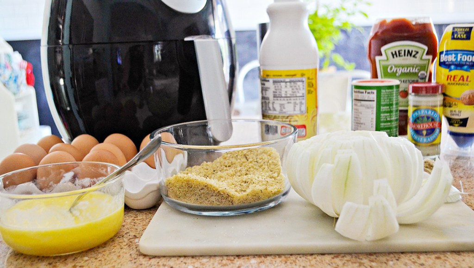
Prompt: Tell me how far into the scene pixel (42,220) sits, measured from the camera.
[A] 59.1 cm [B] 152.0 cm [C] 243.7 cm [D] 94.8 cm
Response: [A] 59.1 cm

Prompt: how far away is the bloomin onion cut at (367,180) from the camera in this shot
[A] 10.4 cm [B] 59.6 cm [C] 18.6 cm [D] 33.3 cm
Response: [B] 59.6 cm

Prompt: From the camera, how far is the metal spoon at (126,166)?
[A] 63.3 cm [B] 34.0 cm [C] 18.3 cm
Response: [A] 63.3 cm

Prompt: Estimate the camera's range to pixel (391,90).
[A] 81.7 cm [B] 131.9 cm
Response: [A] 81.7 cm

